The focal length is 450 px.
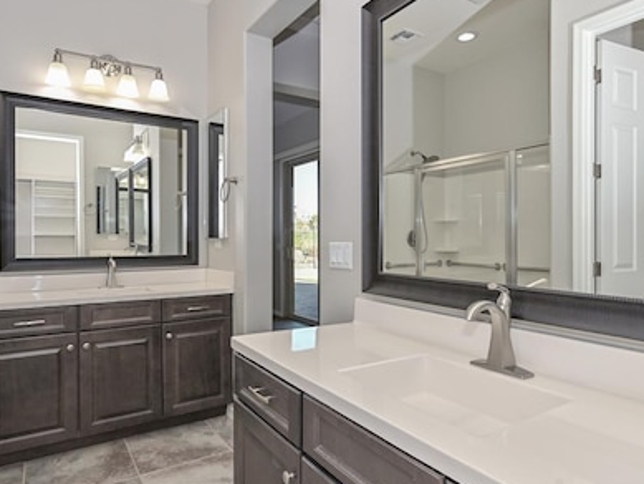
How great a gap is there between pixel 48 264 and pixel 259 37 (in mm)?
1941

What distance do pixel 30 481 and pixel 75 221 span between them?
1.48 meters

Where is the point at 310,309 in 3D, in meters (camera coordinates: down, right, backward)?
(0.77, -0.14, -5.22)

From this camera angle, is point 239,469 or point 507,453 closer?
point 507,453

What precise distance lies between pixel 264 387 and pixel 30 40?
2.75 meters

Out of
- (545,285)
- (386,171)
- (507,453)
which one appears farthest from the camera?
(386,171)

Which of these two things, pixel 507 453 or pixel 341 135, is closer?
pixel 507 453

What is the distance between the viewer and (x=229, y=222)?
299cm

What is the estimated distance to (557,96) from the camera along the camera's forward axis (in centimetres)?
118

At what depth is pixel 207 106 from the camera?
332 cm

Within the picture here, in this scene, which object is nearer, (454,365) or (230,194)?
(454,365)

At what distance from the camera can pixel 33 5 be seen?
8.93ft

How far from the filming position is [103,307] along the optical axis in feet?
8.08

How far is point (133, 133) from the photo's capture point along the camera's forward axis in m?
3.06

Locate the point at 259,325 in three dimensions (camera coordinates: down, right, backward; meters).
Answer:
(0.52, -0.40, -2.82)

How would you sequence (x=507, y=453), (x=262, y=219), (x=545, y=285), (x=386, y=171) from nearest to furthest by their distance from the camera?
1. (x=507, y=453)
2. (x=545, y=285)
3. (x=386, y=171)
4. (x=262, y=219)

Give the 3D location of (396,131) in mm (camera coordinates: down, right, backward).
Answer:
(-405, 270, -1644)

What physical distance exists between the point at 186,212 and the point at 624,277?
279cm

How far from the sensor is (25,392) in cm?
226

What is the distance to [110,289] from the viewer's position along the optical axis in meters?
2.80

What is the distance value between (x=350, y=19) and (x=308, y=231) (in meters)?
2.92

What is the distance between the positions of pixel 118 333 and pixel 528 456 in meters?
2.34

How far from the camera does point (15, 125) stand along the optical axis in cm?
265
